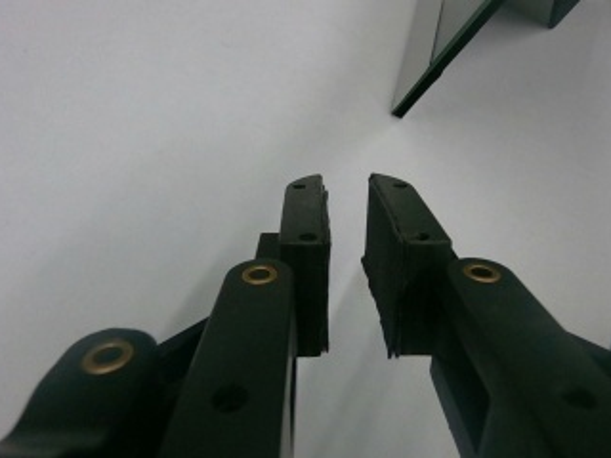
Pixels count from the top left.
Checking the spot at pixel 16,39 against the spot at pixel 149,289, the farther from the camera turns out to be the spot at pixel 16,39.
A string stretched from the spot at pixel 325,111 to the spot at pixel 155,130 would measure 2.7 in.
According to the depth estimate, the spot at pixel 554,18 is 8.7 in from the camera.
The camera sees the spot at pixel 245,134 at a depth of 6.5 in.
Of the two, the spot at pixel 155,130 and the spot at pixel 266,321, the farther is the spot at pixel 155,130.
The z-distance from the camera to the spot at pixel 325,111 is 6.9 in.
